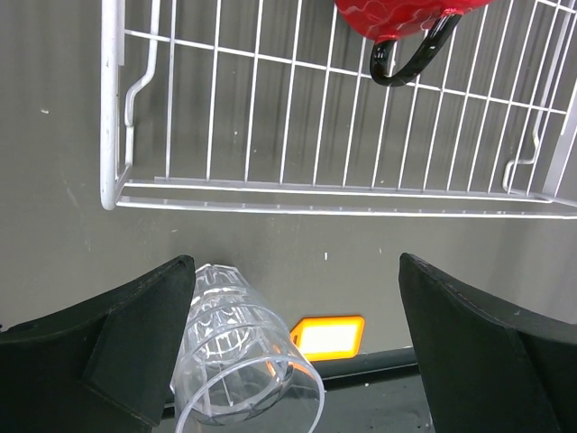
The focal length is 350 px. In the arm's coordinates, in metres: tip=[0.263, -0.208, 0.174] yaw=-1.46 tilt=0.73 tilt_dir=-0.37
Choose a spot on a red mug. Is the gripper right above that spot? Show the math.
Red mug: at (383, 22)
Where the gripper would land: (225, 198)
Error right in the image ≈ 0.094 m
Error up in the image ≈ 0.122 m
Image right, in the arm's axes = (cos(yaw), sin(yaw)) = (cos(-1.46), sin(-1.46)) = (0.111, -0.994)
Image up, in the arm's axes = (-sin(yaw), cos(yaw)) = (0.994, 0.111)
Move = error right × image right + error up × image up = 0.094 × (0.111, -0.994) + 0.122 × (0.994, 0.111) = (0.132, -0.080) m
Target = tip + move = (0.263, -0.208) + (0.132, -0.080) = (0.395, -0.288) m
Distance to move = √(0.132² + (-0.080)²) = 0.154 m
Lined up (within 0.02 m)? 0.154 ≥ 0.02, so no
